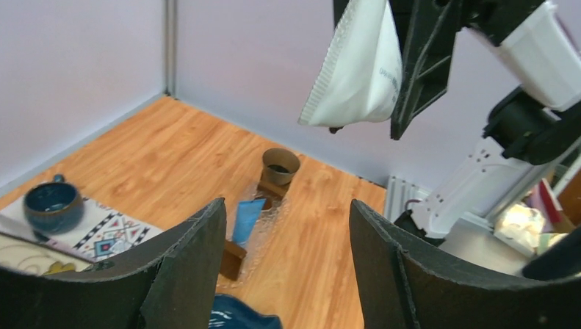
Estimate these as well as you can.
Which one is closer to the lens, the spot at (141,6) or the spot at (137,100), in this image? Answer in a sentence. That would be the spot at (141,6).
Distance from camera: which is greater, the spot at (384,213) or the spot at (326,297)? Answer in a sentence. The spot at (384,213) is farther.
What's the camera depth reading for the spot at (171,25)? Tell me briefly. Estimated at 87.1 centimetres.
